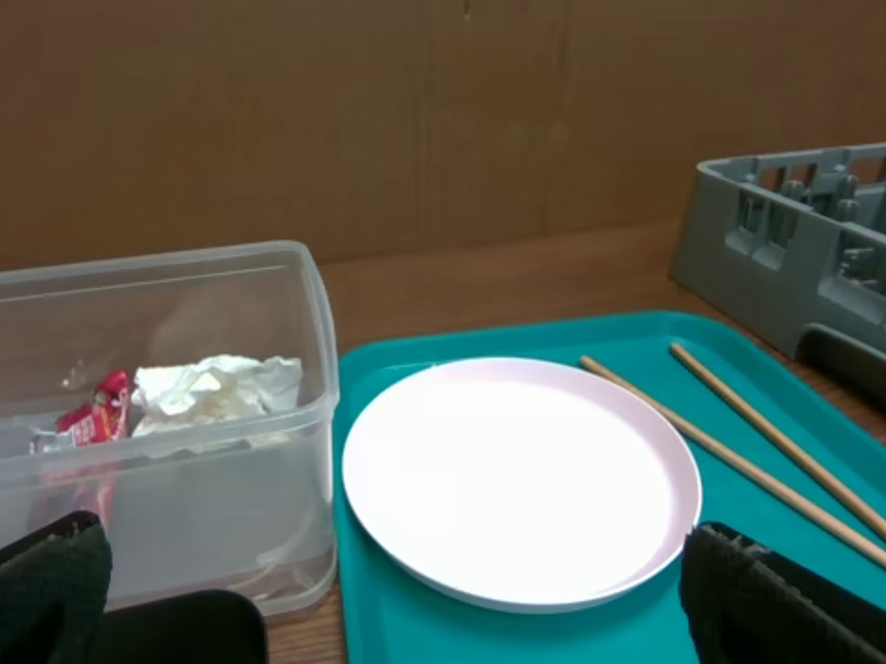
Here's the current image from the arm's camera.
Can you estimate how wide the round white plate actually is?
183 mm.
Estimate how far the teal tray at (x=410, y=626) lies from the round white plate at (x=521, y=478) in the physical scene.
106 mm.
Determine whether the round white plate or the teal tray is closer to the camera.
The teal tray.
